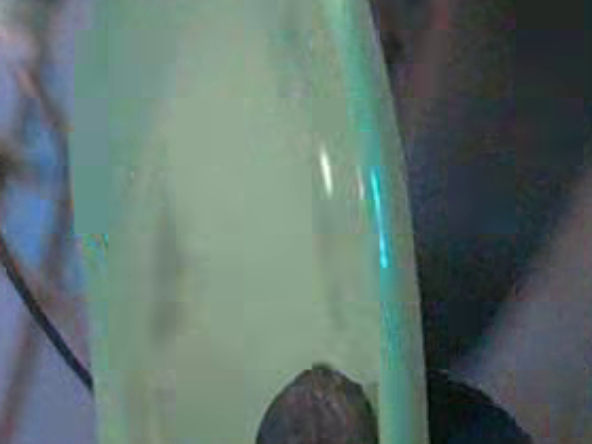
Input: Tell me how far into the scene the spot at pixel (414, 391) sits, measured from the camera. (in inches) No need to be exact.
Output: Roughly 3 in.
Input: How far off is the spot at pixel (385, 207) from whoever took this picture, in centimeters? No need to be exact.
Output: Roughly 8 cm.
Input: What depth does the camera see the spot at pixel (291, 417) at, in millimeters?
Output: Roughly 78 mm.
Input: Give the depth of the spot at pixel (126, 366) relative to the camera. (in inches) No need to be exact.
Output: Roughly 9 in.
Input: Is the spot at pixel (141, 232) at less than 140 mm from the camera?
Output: Nope.
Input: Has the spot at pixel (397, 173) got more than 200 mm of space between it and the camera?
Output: Nope.
